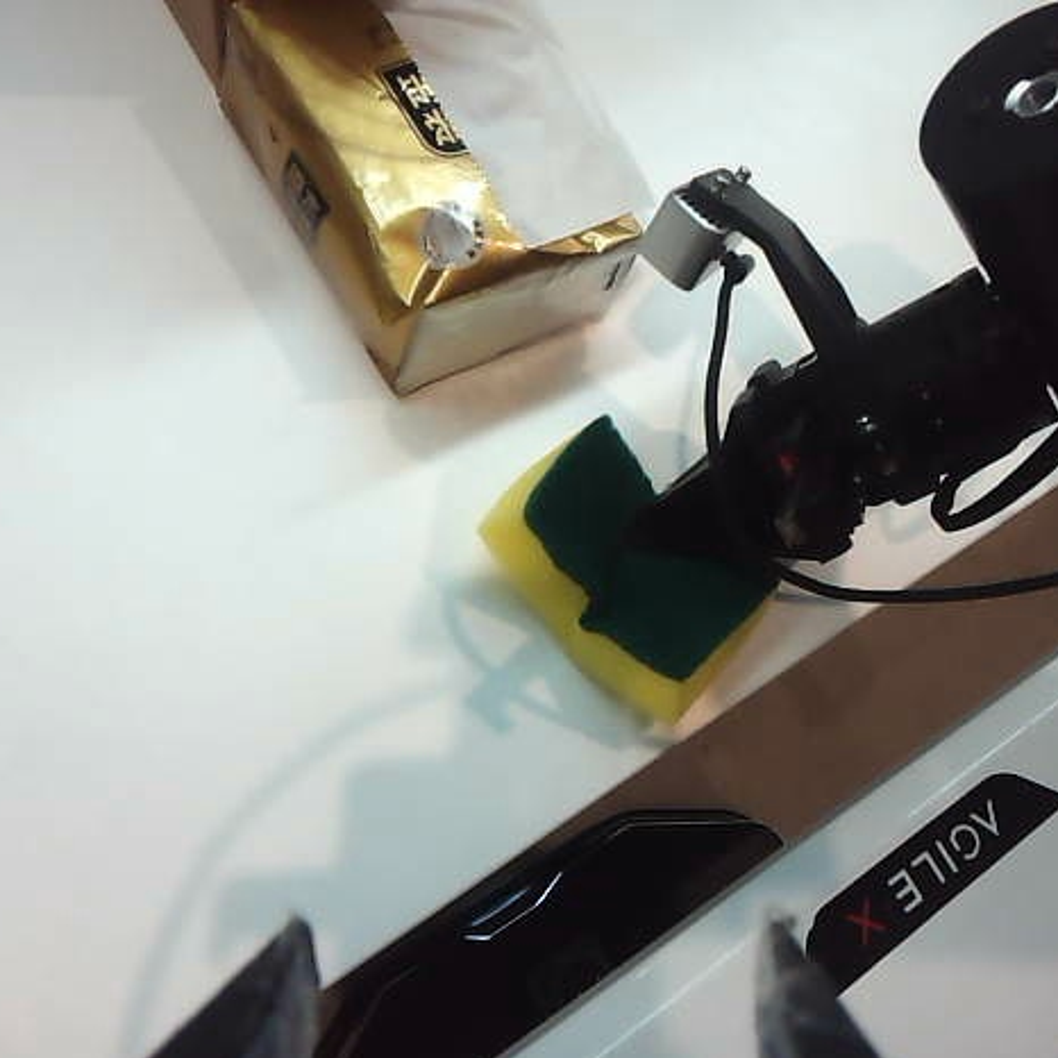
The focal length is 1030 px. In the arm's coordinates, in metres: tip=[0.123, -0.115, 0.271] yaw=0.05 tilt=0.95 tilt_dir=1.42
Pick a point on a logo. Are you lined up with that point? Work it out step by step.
Logo: at (959, 852)
Going straight down, the gripper lands at: (374, 989)
Offset right in the image ≈ 0.218 m
Offset up in the image ≈ 0.054 m
Image right, in the arm's axes = (cos(yaw), sin(yaw)) = (cos(0.05), sin(0.05)) = (0.999, 0.050)
Image up, in the arm's axes = (-sin(yaw), cos(yaw)) = (-0.050, 0.999)
Move = offset right * image right + offset up * image up = 0.218 * (0.999, 0.050) + 0.054 * (-0.050, 0.999) = (0.215, 0.065) m
Target = tip + move = (0.123, -0.115) + (0.215, 0.065) = (0.338, -0.050) m
Length of the move = sqrt(0.215^2 + 0.065^2) = 0.225 m
Lined up (within 0.02 m)? 0.225 >= 0.02, so no
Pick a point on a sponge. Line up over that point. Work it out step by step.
Sponge: at (641, 580)
Going straight down, the gripper lands at: (374, 989)
Offset right in the image ≈ 0.075 m
Offset up in the image ≈ 0.134 m
Image right, in the arm's axes = (cos(yaw), sin(yaw)) = (cos(0.05), sin(0.05)) = (0.999, 0.050)
Image up, in the arm's axes = (-sin(yaw), cos(yaw)) = (-0.050, 0.999)
Move = offset right * image right + offset up * image up = 0.075 * (0.999, 0.050) + 0.134 * (-0.050, 0.999) = (0.068, 0.138) m
Target = tip + move = (0.123, -0.115) + (0.068, 0.138) = (0.191, 0.023) m
Length of the move = sqrt(0.068^2 + 0.138^2) = 0.154 m
Lined up before the move (within 0.02 m)? 0.154 >= 0.02, so no
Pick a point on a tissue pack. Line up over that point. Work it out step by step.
Tissue pack: at (412, 207)
Going straight down, the gripper lands at: (374, 989)
Offset right in the image ≈ -0.020 m, after correcting for the viewing angle (in raw pixels, the point is right of the landing spot)
Offset up in the image ≈ 0.241 m
Image right, in the arm's axes = (cos(yaw), sin(yaw)) = (cos(0.05), sin(0.05)) = (0.999, 0.050)
Image up, in the arm's axes = (-sin(yaw), cos(yaw)) = (-0.050, 0.999)
Move = offset right * image right + offset up * image up = -0.020 * (0.999, 0.050) + 0.241 * (-0.050, 0.999) = (-0.032, 0.240) m
Target = tip + move = (0.123, -0.115) + (-0.032, 0.240) = (0.091, 0.125) m
Length of the move = sqrt((-0.032)^2 + 0.240^2) = 0.242 m
Lined up before the move (within 0.02 m)? 0.242 >= 0.02, so no
